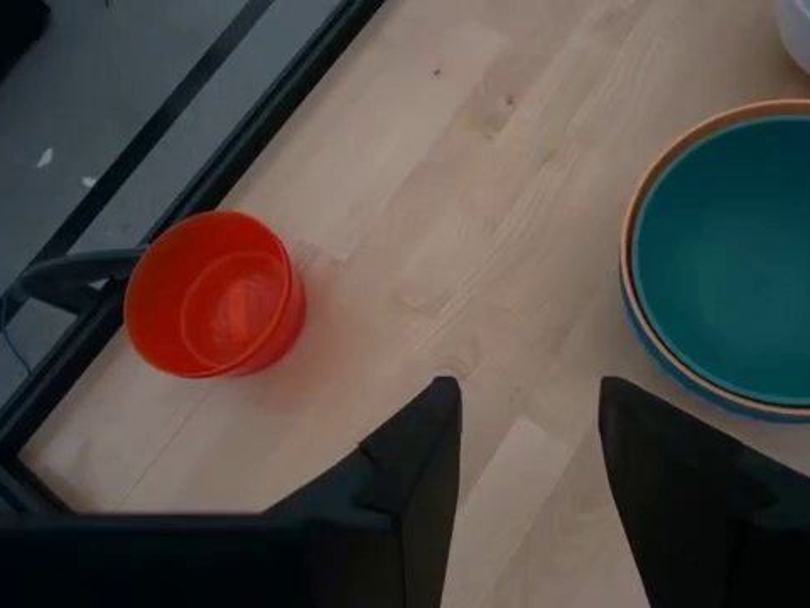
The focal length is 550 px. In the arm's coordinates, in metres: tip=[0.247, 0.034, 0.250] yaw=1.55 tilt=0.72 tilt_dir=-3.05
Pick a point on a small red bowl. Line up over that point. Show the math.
Small red bowl: pixel (215, 309)
Where the gripper would land: (543, 485)
Error right in the image: about -0.244 m
Error up in the image: about 0.127 m
Image right, in the arm's axes = (cos(yaw), sin(yaw)) = (cos(1.55), sin(1.55)) = (0.021, 1.000)
Image up, in the arm's axes = (-sin(yaw), cos(yaw)) = (-1.000, 0.021)
Move = error right * image right + error up * image up = -0.244 * (0.021, 1.000) + 0.127 * (-1.000, 0.021) = (-0.132, -0.241) m
Goal = tip + move = (0.247, 0.034) + (-0.132, -0.241) = (0.115, -0.207) m
Length of the move = sqrt((-0.132)^2 + (-0.241)^2) = 0.275 m
Lined up before the move (within 0.02 m)? 0.275 >= 0.02, so no
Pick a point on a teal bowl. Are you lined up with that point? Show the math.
Teal bowl: pixel (799, 260)
Where the gripper would land: (543, 485)
Error right in the image: about 0.158 m
Error up in the image: about 0.124 m
Image right, in the arm's axes = (cos(yaw), sin(yaw)) = (cos(1.55), sin(1.55)) = (0.021, 1.000)
Image up, in the arm's axes = (-sin(yaw), cos(yaw)) = (-1.000, 0.021)
Move = error right * image right + error up * image up = 0.158 * (0.021, 1.000) + 0.124 * (-1.000, 0.021) = (-0.121, 0.161) m
Goal = tip + move = (0.247, 0.034) + (-0.121, 0.161) = (0.126, 0.195) m
Length of the move = sqrt((-0.121)^2 + 0.161^2) = 0.201 m
Lined up (within 0.02 m)? 0.201 >= 0.02, so no
